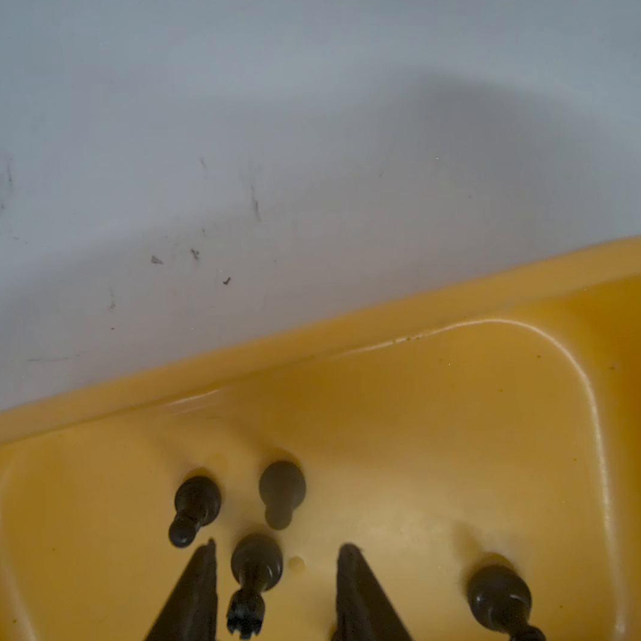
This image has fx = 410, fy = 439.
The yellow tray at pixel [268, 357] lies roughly 0.054 meters from the fingertips.
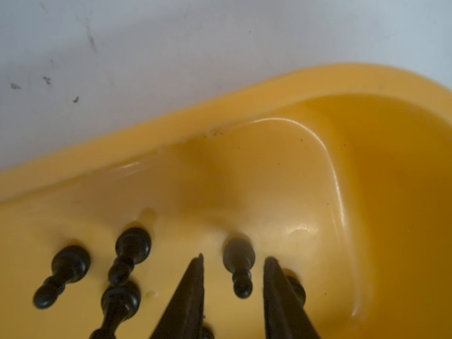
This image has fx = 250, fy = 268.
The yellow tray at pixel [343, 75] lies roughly 0.079 meters from the fingertips.
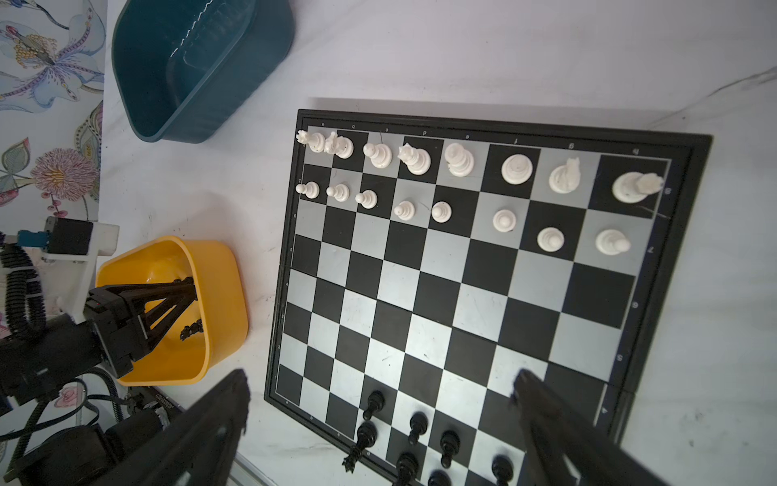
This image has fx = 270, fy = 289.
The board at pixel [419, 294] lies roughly 0.150 meters from the fingertips.
